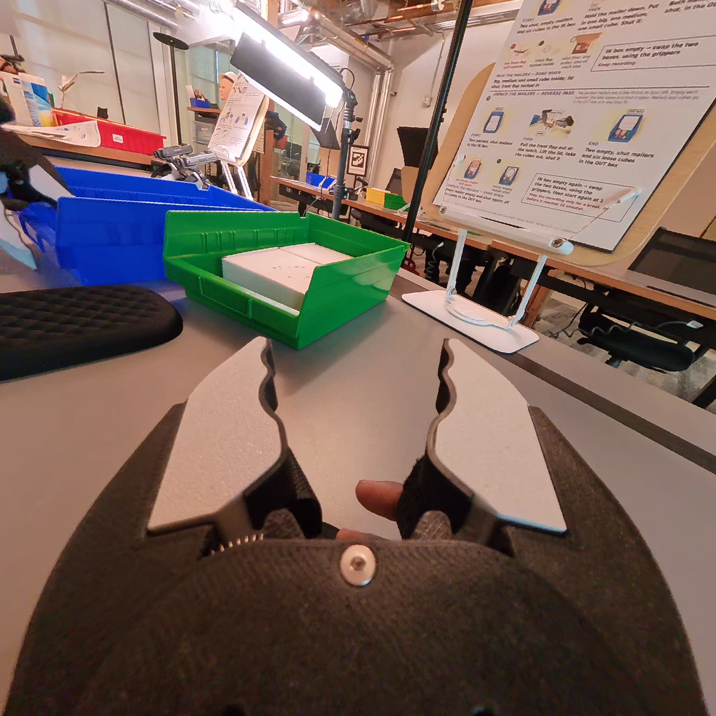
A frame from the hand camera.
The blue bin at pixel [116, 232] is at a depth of 354 millimetres.
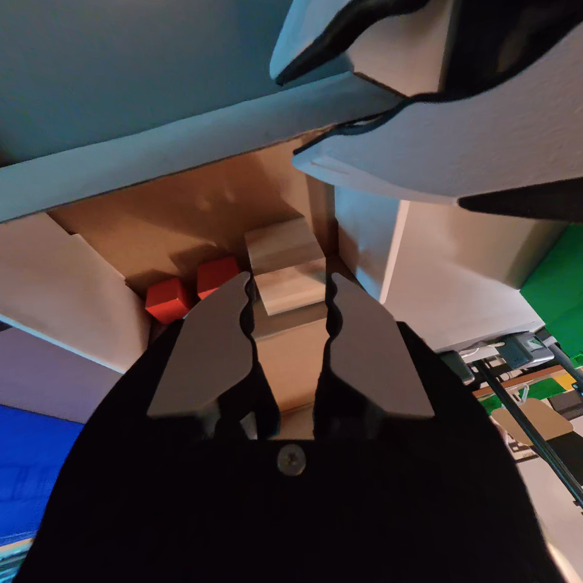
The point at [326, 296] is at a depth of 123 millimetres.
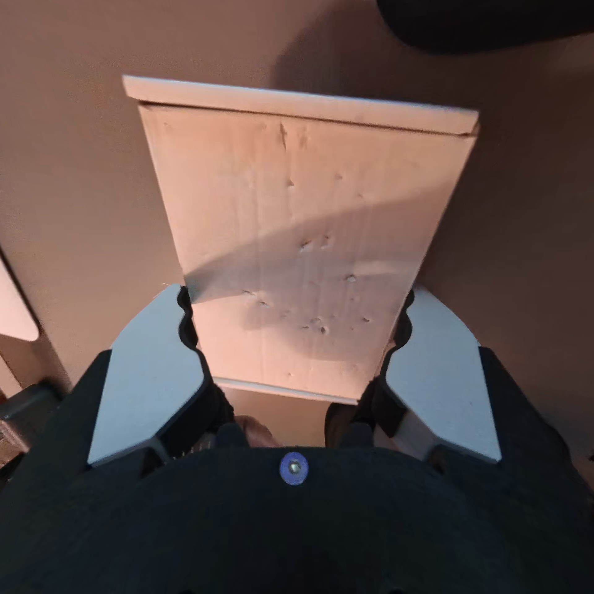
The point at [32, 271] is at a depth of 270 millimetres.
